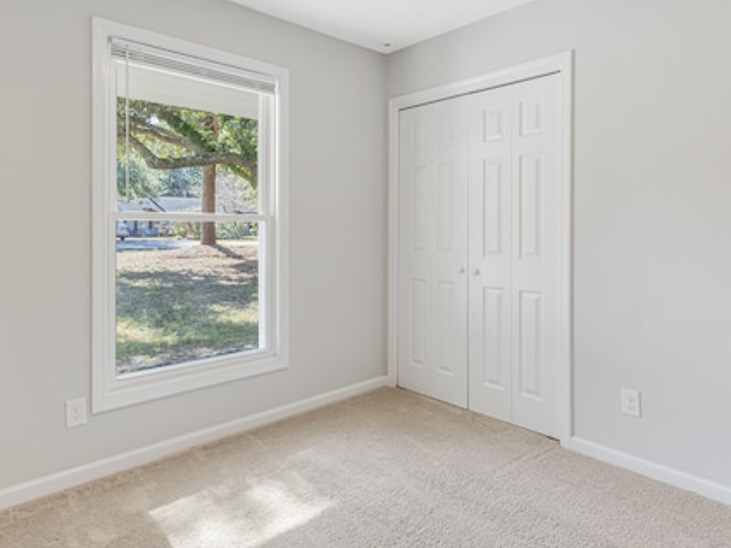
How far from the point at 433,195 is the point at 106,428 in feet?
7.69

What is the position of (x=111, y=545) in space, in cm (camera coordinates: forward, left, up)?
(190, 95, -101)

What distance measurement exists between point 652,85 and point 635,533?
1955 mm

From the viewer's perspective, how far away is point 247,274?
303 cm

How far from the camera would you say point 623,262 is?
2444mm

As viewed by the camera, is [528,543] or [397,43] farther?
[397,43]

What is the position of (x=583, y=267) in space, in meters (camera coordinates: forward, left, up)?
(2.59, -1.15, 0.04)

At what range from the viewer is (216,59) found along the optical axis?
2.68 meters

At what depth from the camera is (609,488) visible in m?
2.30

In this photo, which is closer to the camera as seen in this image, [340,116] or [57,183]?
[57,183]

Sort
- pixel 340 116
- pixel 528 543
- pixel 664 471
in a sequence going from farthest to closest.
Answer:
pixel 340 116 → pixel 664 471 → pixel 528 543

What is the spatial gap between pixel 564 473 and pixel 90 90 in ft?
9.52

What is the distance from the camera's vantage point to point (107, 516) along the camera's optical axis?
2.09 m

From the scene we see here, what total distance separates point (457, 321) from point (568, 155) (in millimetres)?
1262

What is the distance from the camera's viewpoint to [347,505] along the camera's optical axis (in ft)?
7.12

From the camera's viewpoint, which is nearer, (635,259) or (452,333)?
(635,259)

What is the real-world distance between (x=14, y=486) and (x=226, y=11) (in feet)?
8.38

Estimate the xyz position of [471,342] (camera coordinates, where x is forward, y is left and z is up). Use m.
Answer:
(3.22, -0.69, -0.43)

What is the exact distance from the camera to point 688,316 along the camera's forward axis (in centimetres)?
225

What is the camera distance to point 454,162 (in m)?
3.20

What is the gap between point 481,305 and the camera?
3.14 m

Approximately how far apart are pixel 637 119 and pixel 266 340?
2378mm

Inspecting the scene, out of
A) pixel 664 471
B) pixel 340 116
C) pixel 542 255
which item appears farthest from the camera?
pixel 340 116
